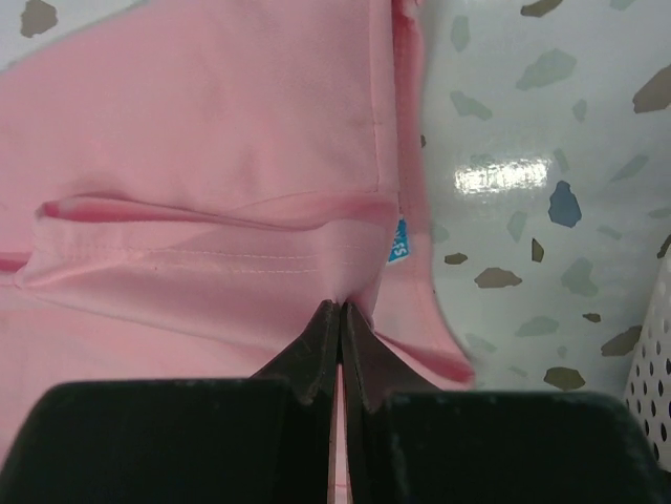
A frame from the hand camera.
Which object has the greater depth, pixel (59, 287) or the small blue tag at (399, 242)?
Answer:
Pixel (59, 287) sits farther back.
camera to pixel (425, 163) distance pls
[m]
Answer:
0.177 metres.
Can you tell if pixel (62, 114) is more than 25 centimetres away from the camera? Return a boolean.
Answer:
False
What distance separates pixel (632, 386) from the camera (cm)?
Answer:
Depth: 20.4 centimetres.
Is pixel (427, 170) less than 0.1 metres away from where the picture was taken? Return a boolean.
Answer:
False
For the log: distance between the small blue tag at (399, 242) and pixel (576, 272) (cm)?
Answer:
It comes to 8.3 centimetres.
